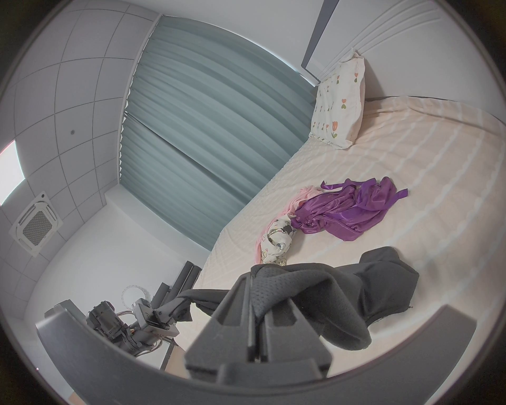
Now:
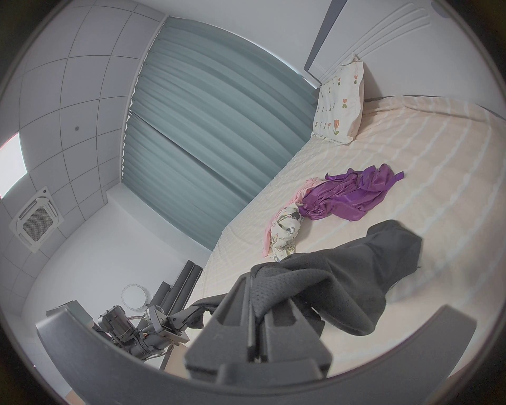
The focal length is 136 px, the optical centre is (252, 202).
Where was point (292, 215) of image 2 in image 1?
[283, 229]
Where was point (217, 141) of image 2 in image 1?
[213, 142]
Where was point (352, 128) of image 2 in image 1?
[351, 131]
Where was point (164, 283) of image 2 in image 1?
[163, 284]
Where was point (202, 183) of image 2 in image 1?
[199, 184]
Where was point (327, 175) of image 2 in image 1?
[323, 183]
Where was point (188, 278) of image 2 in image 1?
[187, 279]
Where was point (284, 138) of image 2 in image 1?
[281, 138]
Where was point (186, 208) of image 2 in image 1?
[184, 209]
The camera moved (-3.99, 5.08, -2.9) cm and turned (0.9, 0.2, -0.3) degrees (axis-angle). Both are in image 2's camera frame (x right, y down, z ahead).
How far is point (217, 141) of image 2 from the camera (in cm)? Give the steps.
Match in image 1: (213, 142)
Lens distortion: too large to triangulate
Depth by eye: about 161.8 cm
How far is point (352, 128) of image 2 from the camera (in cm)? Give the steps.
Match in image 1: (351, 131)
Lens distortion: too large to triangulate
Depth by eye: about 47.5 cm
